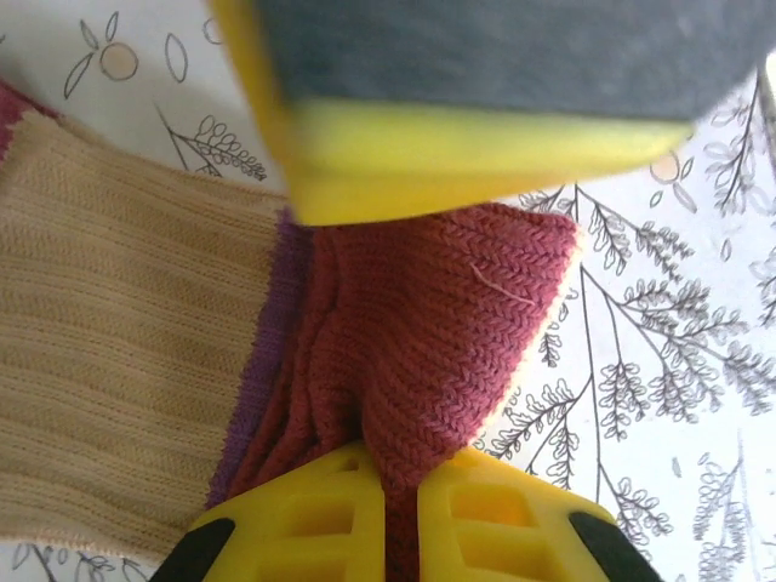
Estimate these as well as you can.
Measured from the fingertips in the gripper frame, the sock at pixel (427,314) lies 4mm to the right, 36mm up and 3mm back.
